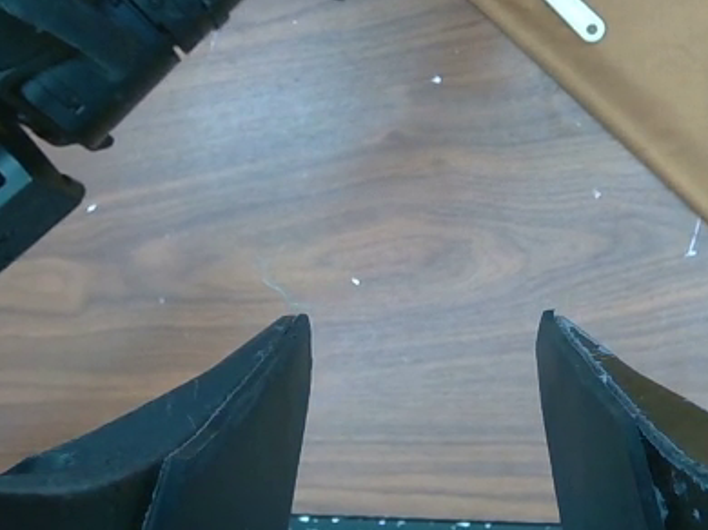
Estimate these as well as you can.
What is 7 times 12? 84
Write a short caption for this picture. Gripper's-eye view of a speckled tabletop
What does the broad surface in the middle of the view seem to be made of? It looks like wood or a wood-effect laminate.
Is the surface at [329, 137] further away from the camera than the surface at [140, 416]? yep
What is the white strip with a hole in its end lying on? A tan, flat sheet
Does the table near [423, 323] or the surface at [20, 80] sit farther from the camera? The table near [423, 323].
